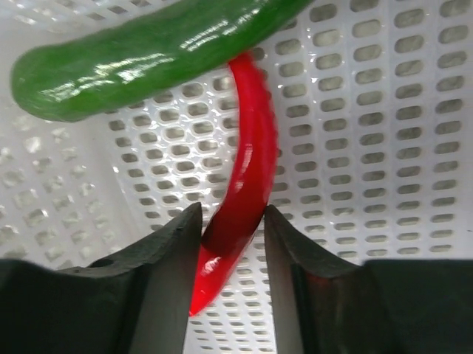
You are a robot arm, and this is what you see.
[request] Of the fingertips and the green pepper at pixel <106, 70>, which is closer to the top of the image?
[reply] the green pepper at pixel <106, 70>
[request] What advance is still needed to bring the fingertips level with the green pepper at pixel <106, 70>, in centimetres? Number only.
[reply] 1.9
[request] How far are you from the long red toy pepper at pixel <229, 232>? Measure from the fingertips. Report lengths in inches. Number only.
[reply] 0.5
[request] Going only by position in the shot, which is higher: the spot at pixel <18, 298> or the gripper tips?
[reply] the gripper tips
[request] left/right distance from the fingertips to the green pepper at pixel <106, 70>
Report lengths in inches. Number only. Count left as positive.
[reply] +1.8
